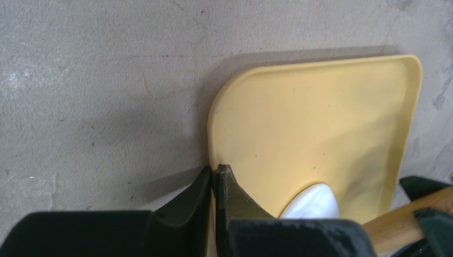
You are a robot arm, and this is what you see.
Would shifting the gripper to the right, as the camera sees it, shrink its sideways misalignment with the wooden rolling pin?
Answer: yes
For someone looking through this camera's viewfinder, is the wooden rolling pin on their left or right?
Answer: right
